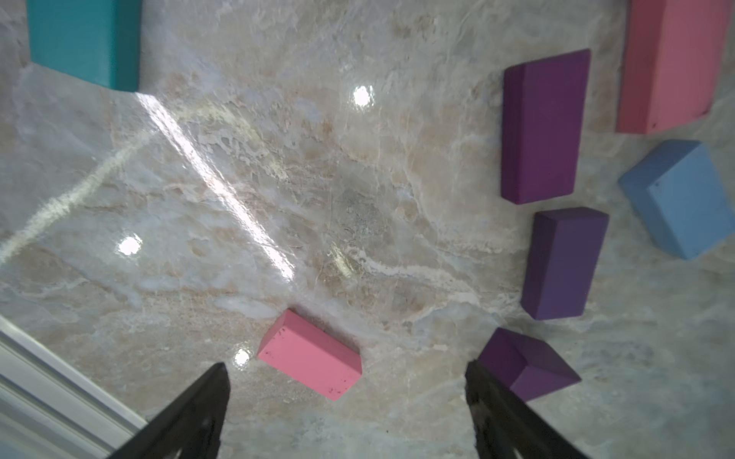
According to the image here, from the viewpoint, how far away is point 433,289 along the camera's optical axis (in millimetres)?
164

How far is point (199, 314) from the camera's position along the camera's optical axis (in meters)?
0.16

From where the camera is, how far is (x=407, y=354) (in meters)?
0.18

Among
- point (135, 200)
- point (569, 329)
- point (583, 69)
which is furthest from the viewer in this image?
point (569, 329)

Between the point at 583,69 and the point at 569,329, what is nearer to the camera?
the point at 583,69

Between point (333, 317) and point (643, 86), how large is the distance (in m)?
0.19

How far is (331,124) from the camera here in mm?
126

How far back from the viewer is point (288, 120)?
12.4 cm

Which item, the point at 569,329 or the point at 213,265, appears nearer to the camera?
the point at 213,265

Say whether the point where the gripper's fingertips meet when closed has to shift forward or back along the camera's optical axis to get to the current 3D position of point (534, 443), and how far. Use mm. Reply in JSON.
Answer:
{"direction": "back", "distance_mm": 34}

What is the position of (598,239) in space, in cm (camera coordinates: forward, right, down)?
(14.1, 13.6, 0.5)

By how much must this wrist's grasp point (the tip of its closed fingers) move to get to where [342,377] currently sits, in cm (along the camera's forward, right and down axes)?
(7.0, -0.6, 3.8)

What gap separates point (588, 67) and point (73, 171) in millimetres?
243

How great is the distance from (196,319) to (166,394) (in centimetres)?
6.6

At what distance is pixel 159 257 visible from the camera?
0.14m

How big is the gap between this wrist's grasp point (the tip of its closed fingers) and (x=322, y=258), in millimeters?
68

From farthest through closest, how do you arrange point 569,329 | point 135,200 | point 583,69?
point 569,329, point 135,200, point 583,69

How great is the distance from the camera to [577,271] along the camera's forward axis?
148mm

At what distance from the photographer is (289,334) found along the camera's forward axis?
15.1cm

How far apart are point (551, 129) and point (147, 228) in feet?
0.68

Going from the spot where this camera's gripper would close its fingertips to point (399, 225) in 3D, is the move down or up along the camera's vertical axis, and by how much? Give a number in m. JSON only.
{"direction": "up", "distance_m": 0.053}

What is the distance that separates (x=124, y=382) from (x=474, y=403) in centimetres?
21.5

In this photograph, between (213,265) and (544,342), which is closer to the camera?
(213,265)

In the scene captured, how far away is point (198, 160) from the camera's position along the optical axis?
5.04 inches

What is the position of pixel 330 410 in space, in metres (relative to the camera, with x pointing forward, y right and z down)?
(0.195, -0.015, 0.128)

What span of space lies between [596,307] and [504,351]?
7.5 cm

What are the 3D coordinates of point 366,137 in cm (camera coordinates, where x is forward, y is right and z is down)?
(13.0, 0.8, -4.3)
